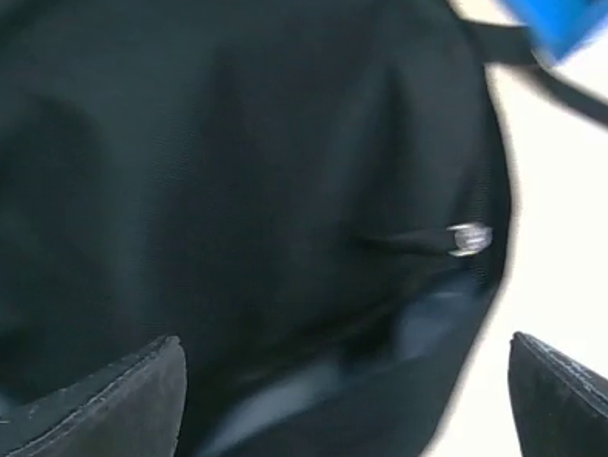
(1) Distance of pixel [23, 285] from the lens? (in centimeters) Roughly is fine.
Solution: About 23 cm
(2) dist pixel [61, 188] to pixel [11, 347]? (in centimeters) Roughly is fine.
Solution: About 7 cm
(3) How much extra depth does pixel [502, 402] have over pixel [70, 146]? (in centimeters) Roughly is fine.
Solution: About 12 cm
